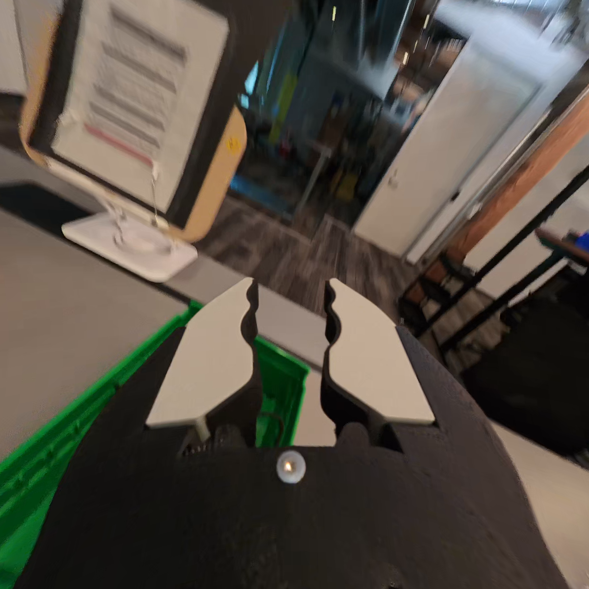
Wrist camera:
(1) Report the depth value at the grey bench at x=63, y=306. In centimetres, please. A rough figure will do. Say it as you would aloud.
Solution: Thirty-nine centimetres.
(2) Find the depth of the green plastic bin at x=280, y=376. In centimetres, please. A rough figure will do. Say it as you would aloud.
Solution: Forty centimetres.
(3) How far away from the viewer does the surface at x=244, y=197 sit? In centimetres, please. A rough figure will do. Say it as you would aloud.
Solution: Three hundred twelve centimetres.
